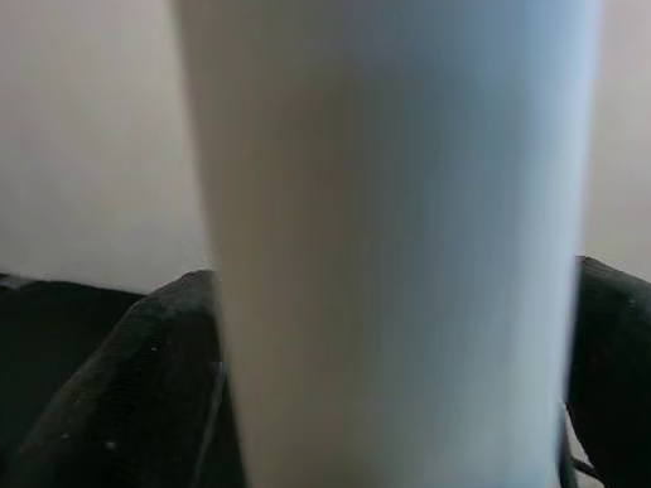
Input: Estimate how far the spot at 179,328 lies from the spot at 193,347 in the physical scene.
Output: 0.4 centimeters
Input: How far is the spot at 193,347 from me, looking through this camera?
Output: 7.6 centimeters
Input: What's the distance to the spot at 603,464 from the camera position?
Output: 7.7 centimeters
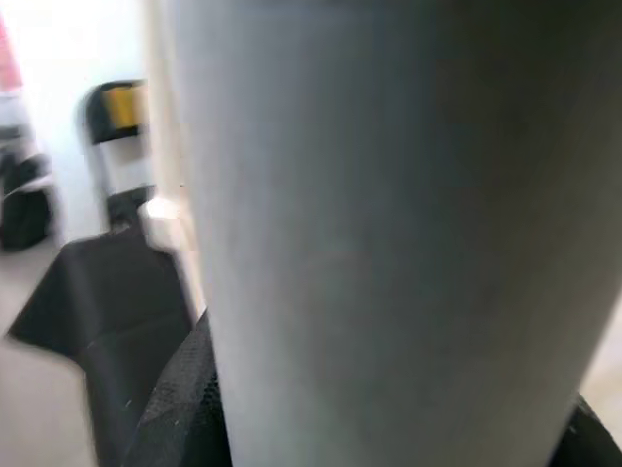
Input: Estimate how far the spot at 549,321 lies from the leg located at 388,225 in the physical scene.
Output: 2.4 centimeters
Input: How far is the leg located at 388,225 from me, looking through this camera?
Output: 4.3 centimeters
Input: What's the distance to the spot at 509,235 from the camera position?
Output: 4.2 centimeters
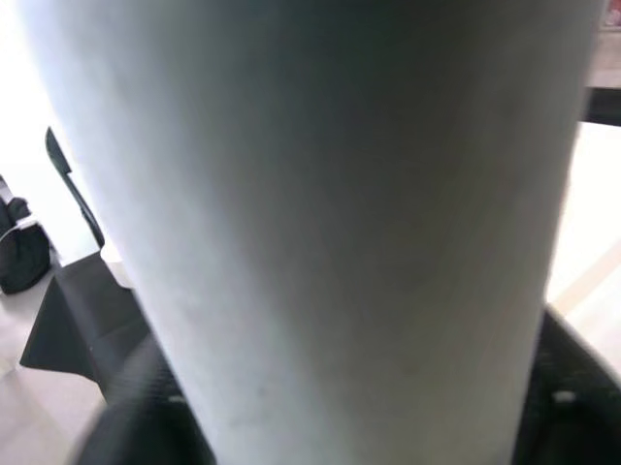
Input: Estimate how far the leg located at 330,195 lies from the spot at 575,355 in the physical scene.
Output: 5.0 centimeters
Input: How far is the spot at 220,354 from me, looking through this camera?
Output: 6.0 centimeters
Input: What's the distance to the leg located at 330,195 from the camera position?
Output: 4.7 centimeters
